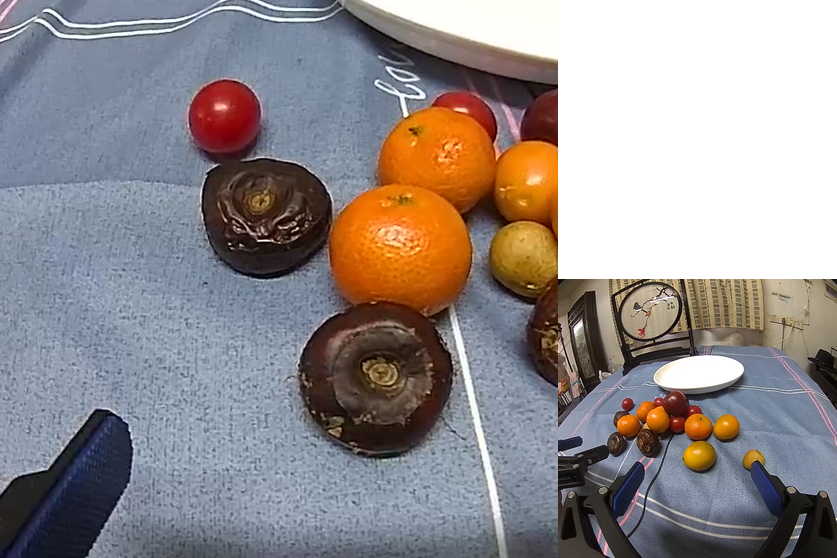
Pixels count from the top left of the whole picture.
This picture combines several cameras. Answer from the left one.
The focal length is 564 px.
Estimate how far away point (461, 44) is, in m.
0.24
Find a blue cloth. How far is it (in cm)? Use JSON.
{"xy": [3, 226], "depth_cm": 19.6}
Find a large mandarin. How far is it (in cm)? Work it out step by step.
Pixel: (401, 249)
Edges: (330, 237), (472, 258)
Size in the image = √((472 − 330)² + (258 − 237)²) = 144 px
Physical size ≈ 4.4 cm
Depth = focal length × physical size ÷ size in the image = 564 × 4.4 ÷ 144 = 17.2 cm
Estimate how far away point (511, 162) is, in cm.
20.1
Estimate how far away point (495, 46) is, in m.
0.24
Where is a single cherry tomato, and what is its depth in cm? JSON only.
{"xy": [224, 116], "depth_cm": 21.7}
